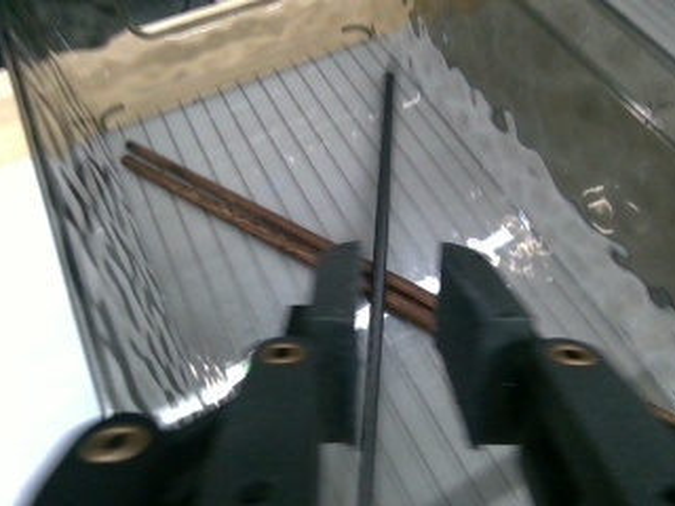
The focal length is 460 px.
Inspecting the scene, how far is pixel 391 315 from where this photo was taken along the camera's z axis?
7.02 inches

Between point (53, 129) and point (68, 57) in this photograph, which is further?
point (68, 57)

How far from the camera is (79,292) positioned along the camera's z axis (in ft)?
0.356

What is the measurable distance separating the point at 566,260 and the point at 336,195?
0.101 meters

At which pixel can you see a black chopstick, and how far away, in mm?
(382, 201), 201 mm

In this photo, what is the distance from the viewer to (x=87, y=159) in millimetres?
173

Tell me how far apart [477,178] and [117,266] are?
0.493 ft

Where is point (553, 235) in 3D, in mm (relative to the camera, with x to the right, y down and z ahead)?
(92, -8, 189)

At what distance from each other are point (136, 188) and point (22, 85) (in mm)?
71

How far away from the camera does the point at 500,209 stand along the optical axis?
19.8 centimetres

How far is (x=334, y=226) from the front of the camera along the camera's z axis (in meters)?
0.197

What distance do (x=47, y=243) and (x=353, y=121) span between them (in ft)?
0.478

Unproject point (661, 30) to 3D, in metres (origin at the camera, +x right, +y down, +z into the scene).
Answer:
(0.182, -0.125, 0.247)

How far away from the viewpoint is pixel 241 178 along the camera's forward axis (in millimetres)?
210

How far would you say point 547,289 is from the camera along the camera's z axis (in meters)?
0.181

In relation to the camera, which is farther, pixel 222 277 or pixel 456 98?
pixel 456 98

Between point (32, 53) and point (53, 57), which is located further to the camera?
point (53, 57)

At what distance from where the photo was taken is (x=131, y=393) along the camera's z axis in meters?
0.111
